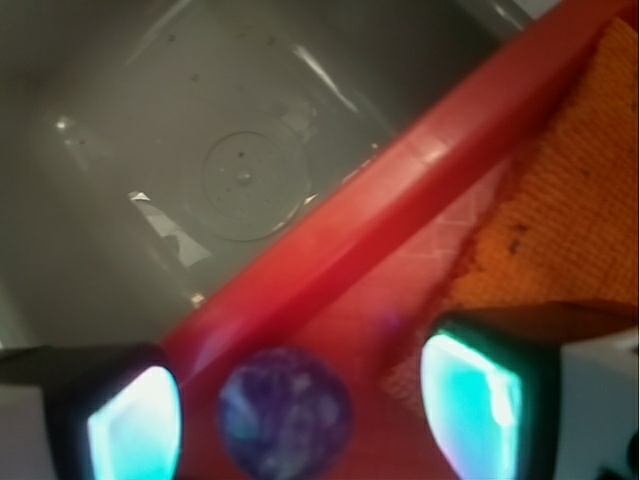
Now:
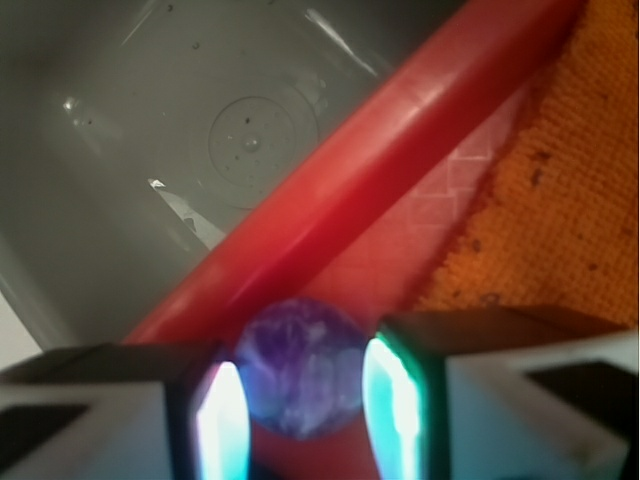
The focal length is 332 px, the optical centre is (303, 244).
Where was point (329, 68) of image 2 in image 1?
[323, 110]
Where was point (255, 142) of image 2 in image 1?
[247, 176]
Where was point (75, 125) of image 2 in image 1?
[67, 144]
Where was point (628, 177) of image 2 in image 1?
[601, 249]
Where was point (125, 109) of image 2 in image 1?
[119, 133]
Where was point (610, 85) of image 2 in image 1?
[589, 163]
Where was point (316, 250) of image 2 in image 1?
[307, 305]
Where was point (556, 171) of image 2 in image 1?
[533, 242]
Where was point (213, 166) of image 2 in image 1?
[204, 196]
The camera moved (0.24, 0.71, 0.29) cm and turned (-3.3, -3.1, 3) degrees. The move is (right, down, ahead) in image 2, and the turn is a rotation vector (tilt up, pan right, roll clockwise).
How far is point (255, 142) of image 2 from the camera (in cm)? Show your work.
In image 1: (247, 176)
Lens distortion: small
With the camera's turn undone = (247, 176) rotated by (3.3, 3.1, -3) degrees = (261, 159)
Parallax in y = 159 - 142 = 17 px
Pixels from centre = 159 - 244 = -85 px
Depth = (focal length · move down - pixels from centre · move ahead) / parallax = (332 · 0.71 - (-85) · 0.29) / 17 = (235.72 - (-24.65)) / 17 = 260.37 / 17 = 15.3 cm
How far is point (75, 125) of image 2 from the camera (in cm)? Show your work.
In image 1: (67, 144)
Lens distortion: too large to triangulate
Depth ≈ 15.6 cm
